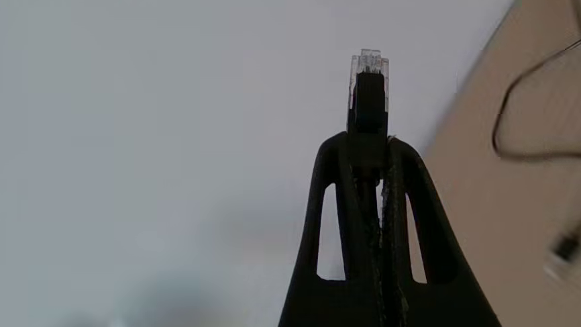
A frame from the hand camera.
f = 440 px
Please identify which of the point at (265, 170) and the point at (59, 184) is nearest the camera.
point at (59, 184)

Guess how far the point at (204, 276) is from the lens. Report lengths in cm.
35.6

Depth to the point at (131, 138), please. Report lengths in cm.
33.3

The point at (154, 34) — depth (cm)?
33.9

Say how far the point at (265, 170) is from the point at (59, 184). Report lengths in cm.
15.2

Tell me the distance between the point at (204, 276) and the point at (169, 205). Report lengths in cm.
6.4

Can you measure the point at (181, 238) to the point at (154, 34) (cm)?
15.7

